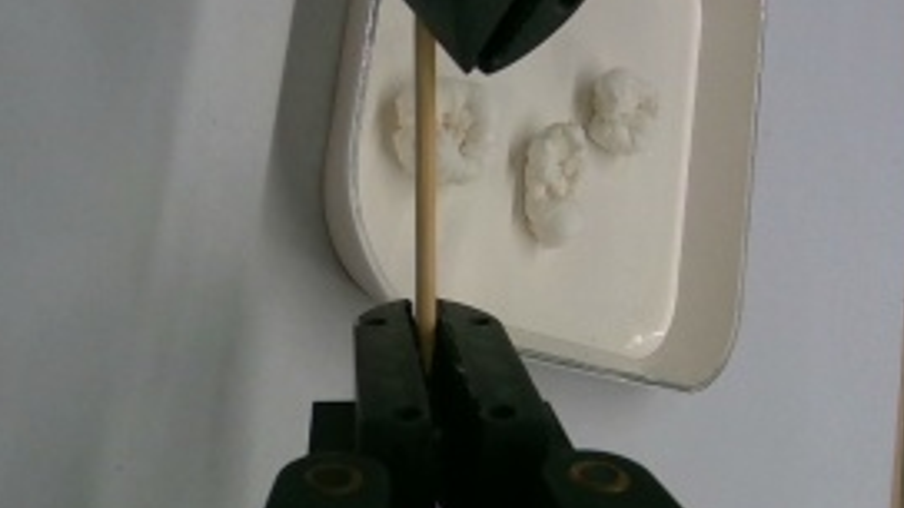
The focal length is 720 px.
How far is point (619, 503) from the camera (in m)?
0.06
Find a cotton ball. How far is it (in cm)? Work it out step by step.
Pixel: (623, 94)
Edge pixels: (619, 154), (627, 75)
Span in pixels = sqrt((627 - 619)^2 + (154 - 75)^2) = 79 px
Real span: about 2.0 cm
Distance from the camera = focal length * real span / span in pixels = 720 * 2.0 / 79 = 18.2 cm
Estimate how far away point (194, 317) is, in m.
0.13
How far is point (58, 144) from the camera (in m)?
0.11
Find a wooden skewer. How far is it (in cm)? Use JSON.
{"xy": [427, 313], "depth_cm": 9.2}
